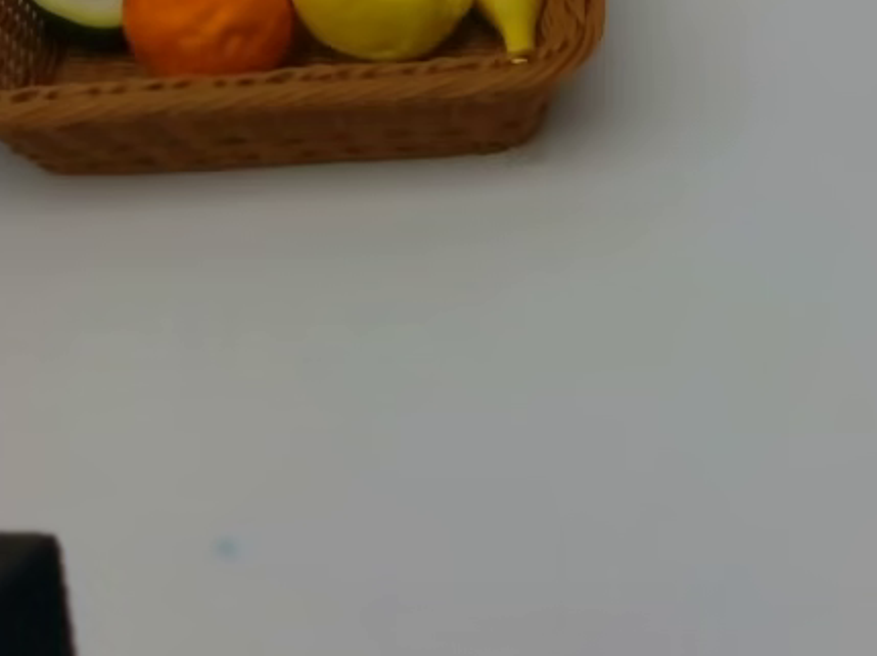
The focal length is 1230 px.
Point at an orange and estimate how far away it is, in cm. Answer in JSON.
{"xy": [207, 9], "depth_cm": 53.8}
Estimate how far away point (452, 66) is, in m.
0.495
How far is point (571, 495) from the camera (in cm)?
43.2
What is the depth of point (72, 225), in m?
0.549
